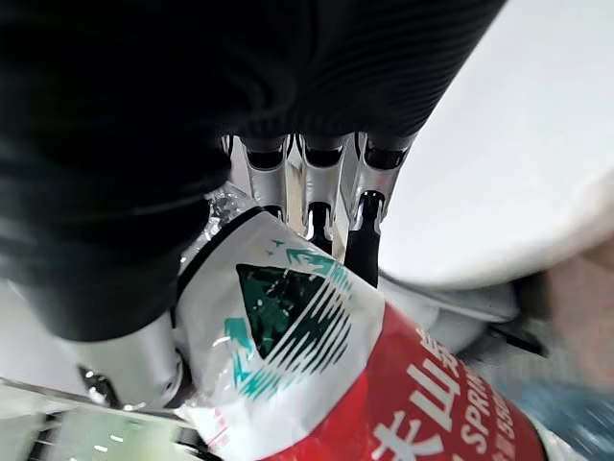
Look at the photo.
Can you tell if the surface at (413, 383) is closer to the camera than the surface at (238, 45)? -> no
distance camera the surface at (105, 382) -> 2.7 in
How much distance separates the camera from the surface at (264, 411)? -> 2.7 in
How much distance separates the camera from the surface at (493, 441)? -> 2.4 in
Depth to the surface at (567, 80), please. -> 7.7 in
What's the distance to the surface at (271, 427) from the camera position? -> 2.7 in
